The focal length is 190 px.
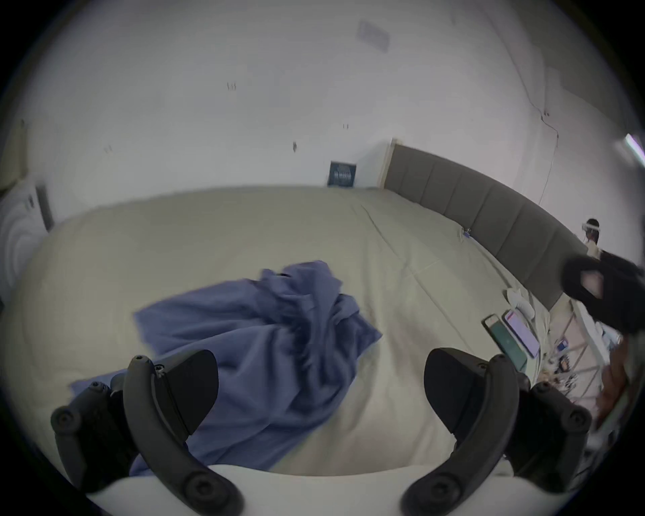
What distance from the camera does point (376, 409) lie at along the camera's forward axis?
188 millimetres

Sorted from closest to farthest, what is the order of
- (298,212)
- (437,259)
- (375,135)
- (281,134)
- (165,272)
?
(165,272) → (437,259) → (298,212) → (281,134) → (375,135)

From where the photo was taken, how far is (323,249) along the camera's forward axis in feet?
1.577

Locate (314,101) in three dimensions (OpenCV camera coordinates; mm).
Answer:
(-41, -799, 756)

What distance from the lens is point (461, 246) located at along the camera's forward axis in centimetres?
61.7

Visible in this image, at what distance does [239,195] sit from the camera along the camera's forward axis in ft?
2.495

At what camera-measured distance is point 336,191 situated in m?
0.939

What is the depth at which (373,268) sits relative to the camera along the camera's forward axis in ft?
1.445

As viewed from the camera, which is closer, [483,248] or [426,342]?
[426,342]

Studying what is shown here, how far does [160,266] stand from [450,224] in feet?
3.419

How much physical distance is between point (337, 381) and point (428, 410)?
144 mm

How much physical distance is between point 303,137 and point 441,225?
2.621ft

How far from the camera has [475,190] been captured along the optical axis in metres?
0.607

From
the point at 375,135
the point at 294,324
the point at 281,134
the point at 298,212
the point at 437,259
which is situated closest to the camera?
the point at 294,324

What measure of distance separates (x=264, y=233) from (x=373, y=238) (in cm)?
32.5

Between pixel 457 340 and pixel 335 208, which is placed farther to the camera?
pixel 335 208

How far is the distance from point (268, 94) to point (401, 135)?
2.740ft

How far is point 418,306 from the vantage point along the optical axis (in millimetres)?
358

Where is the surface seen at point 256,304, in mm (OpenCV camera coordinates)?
(-100, 69, 272)

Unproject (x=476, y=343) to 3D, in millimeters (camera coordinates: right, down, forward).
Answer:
(315, 175, 283)

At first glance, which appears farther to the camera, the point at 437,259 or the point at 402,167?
the point at 402,167

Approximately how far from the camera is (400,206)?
896mm

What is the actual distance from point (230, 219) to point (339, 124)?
77.6cm
